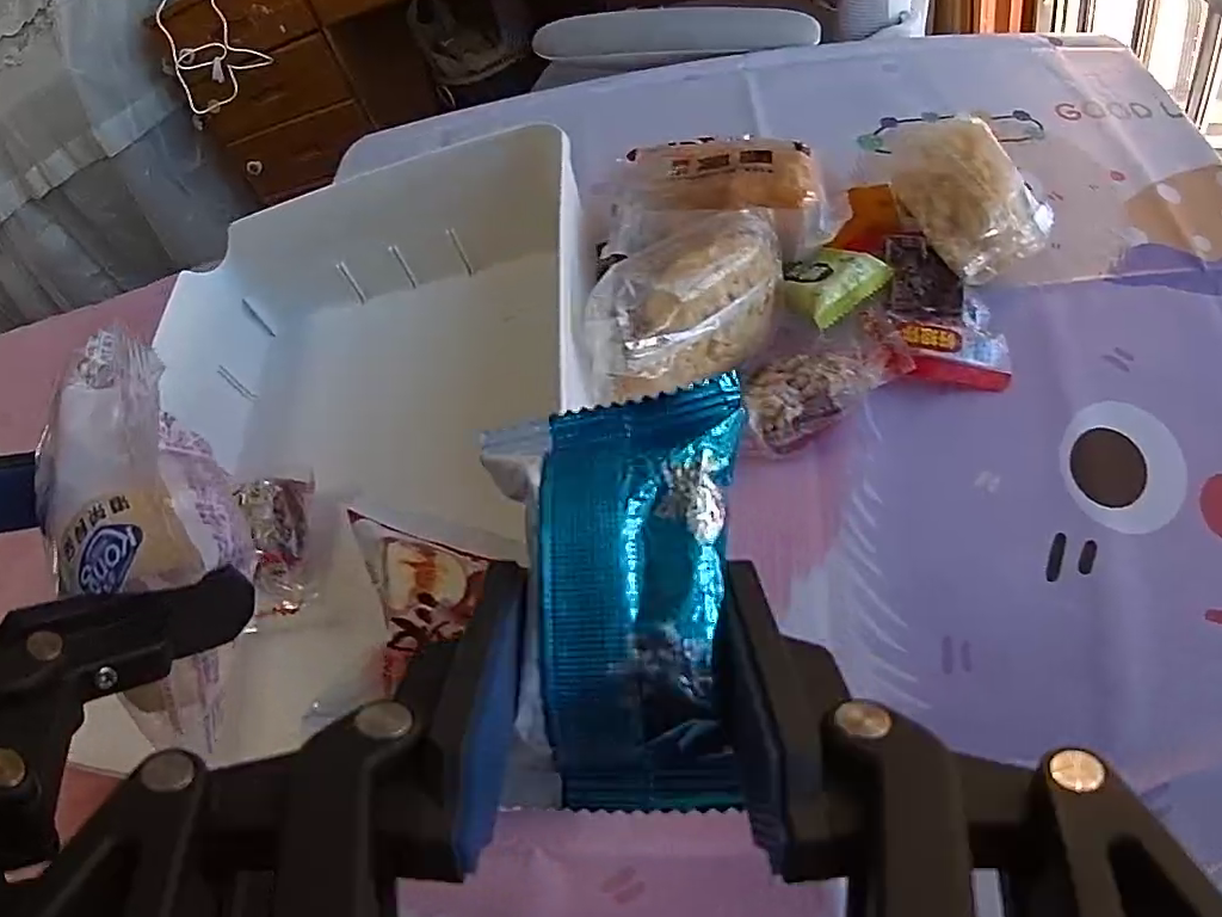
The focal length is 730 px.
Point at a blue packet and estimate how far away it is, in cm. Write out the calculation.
Location: (631, 504)
Edge pixels: (539, 589), (724, 591)
Span in pixels = sqrt((724 - 539)^2 + (591 - 589)^2) = 185 px
Real span: about 2.8 cm
Distance from the camera = focal length * real span / span in pixels = 730 * 2.8 / 185 = 11.0 cm
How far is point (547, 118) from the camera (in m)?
0.52
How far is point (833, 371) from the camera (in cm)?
30.3
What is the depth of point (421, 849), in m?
0.07
